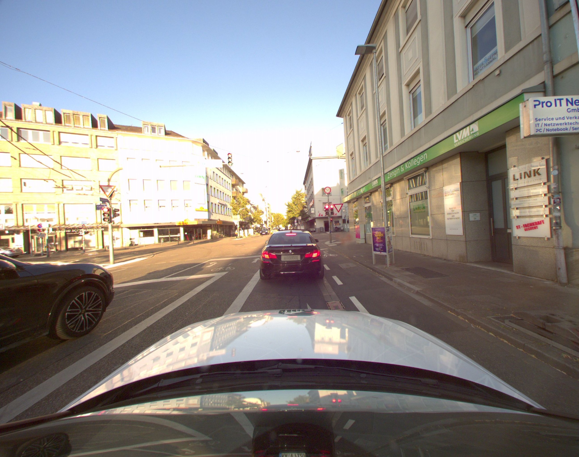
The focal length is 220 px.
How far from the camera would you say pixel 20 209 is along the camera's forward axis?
27.0 meters

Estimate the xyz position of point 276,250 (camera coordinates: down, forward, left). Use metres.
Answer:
(0.61, 5.71, 0.44)

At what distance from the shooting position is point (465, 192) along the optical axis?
20.9ft

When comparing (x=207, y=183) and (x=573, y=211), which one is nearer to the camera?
(x=573, y=211)

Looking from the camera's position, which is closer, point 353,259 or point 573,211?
point 573,211

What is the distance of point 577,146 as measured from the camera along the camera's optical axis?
3.80 meters

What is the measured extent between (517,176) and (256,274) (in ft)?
23.3

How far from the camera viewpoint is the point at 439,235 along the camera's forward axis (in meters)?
7.52

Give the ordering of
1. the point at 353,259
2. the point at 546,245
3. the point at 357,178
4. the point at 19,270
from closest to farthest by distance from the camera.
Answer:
1. the point at 19,270
2. the point at 546,245
3. the point at 353,259
4. the point at 357,178

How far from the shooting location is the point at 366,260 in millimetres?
8122

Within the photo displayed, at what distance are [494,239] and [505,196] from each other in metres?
1.62

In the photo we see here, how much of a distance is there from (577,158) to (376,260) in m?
5.17

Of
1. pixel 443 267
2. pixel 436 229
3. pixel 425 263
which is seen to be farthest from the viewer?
pixel 436 229

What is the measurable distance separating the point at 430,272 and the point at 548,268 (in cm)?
203

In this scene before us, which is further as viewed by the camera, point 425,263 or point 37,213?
point 37,213

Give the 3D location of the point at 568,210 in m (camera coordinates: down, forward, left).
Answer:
(-0.30, 4.01, -5.09)

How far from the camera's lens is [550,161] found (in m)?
4.14

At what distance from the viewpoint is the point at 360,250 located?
11235 millimetres

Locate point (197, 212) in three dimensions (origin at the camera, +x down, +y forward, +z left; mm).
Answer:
(-2418, 35454, 15776)

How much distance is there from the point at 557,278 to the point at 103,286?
8.24 metres

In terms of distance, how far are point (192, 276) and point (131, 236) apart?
104 feet

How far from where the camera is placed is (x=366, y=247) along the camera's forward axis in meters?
12.7

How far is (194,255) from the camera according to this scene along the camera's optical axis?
1369cm
